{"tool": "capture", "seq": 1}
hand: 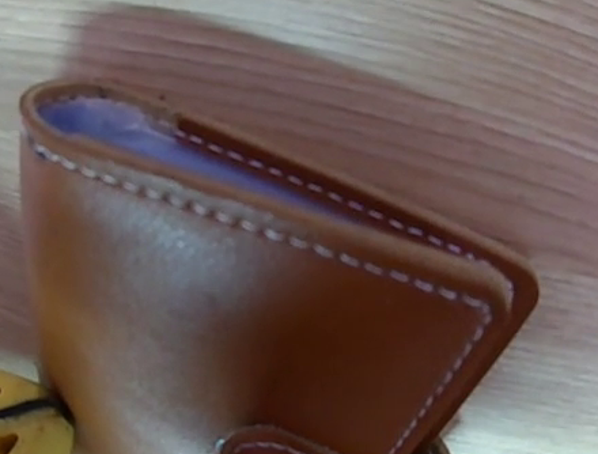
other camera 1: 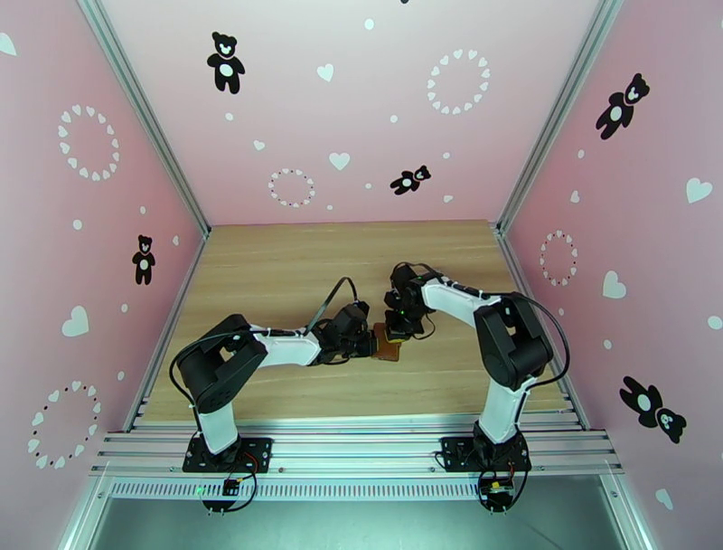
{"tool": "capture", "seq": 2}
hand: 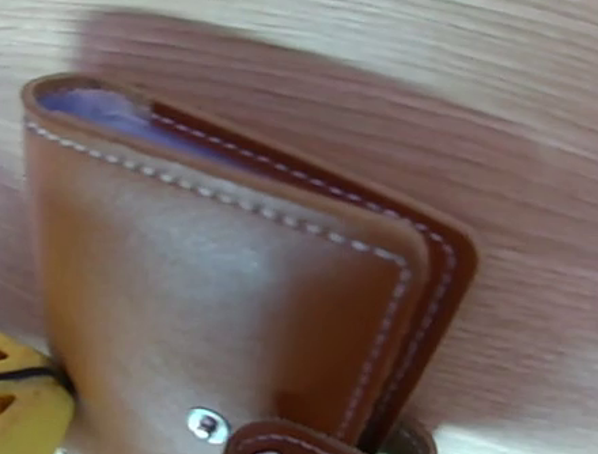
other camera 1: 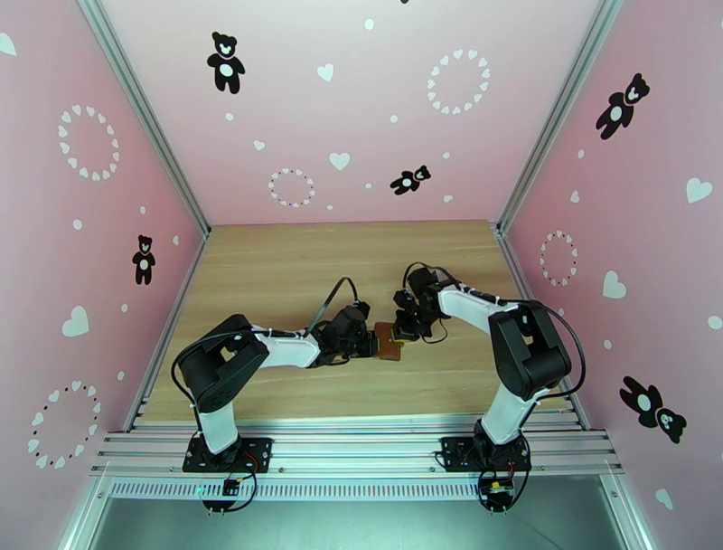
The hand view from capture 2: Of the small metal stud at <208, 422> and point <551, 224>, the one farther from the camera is the small metal stud at <208, 422>.
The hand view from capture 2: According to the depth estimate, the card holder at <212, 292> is 82 mm from the camera.
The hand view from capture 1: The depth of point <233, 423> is 88 mm.
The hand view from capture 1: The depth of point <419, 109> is 71 mm.
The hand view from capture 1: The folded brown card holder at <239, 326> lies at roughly 77 mm from the camera.
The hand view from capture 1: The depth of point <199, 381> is 85 mm.
